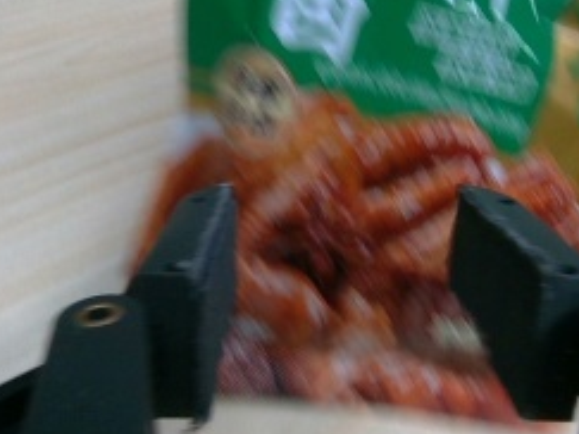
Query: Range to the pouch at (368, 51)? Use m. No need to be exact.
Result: It's 0.15 m away.
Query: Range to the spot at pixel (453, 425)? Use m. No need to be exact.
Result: It's 0.18 m away.
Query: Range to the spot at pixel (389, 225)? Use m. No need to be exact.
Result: It's 0.16 m away.
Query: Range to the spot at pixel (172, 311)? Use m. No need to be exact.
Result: It's 0.07 m away.
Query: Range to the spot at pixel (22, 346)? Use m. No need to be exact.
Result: It's 0.17 m away.
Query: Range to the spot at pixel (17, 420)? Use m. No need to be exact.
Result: It's 0.07 m away.
